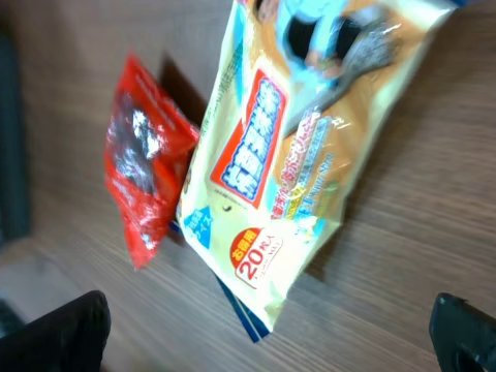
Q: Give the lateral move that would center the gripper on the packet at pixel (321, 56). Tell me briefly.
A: Close to 2.3 centimetres right.
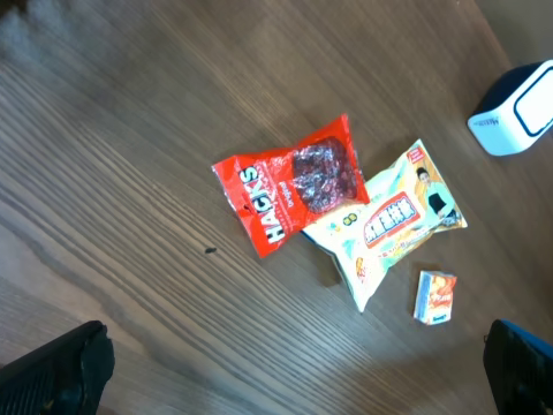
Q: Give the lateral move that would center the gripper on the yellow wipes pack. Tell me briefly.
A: Close to 8.7 centimetres right.
